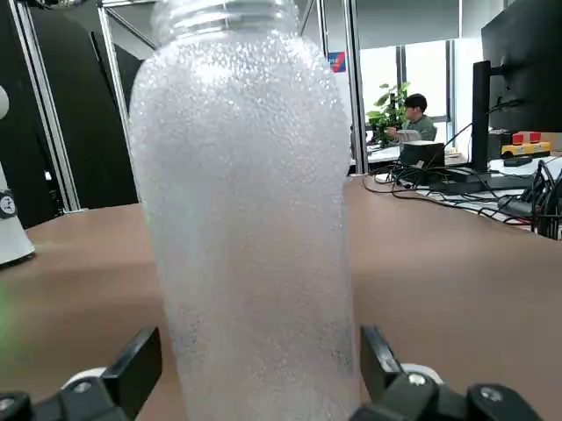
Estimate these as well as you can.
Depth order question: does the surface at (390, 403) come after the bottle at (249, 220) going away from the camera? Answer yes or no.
No.
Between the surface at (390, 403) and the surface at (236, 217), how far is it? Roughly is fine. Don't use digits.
Seven centimetres.
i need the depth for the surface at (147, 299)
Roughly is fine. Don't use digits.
Forty-six centimetres.
